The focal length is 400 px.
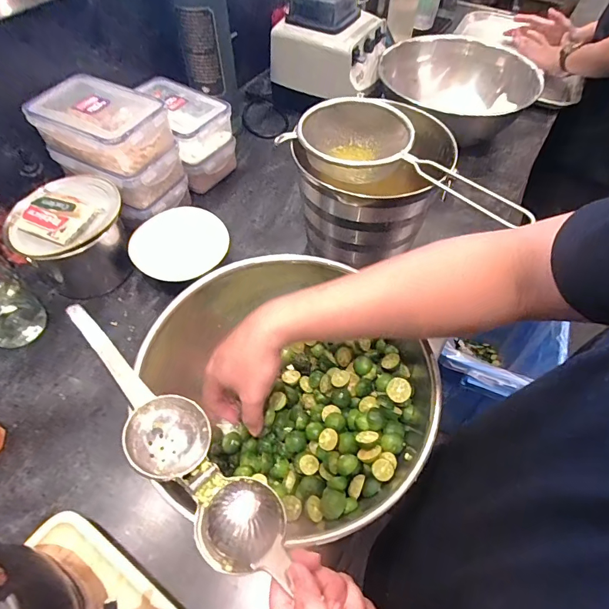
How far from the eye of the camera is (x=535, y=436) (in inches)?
11.01

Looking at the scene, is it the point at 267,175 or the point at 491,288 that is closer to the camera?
the point at 491,288

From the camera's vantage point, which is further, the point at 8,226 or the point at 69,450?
the point at 8,226

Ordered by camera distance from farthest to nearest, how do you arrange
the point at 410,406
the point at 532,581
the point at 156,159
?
the point at 156,159 → the point at 410,406 → the point at 532,581

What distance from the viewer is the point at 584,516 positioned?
0.218 meters

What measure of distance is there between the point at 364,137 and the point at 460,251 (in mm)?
312

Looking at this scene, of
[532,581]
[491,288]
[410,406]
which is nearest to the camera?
[532,581]

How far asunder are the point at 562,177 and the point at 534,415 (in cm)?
100.6

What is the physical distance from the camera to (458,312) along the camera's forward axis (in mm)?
368

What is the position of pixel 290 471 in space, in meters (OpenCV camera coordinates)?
(-0.015, 0.186, 0.441)

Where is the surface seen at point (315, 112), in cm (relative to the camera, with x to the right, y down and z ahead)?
(1.6, -27.5, 56.8)

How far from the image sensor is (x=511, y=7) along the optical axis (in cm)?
150.1

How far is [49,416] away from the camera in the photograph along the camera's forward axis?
0.516 m

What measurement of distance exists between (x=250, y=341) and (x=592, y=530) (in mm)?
289

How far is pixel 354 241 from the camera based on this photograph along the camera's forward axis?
1.812 ft

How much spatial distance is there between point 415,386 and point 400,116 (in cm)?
37.7

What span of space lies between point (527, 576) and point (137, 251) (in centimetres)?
58.1

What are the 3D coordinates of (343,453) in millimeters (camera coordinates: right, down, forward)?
(42, 161, 429)

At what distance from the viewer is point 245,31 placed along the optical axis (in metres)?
0.943

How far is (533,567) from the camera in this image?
23.3 centimetres

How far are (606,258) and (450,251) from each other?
0.392ft

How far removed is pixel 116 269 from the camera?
2.046 ft

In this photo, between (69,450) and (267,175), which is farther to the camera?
(267,175)
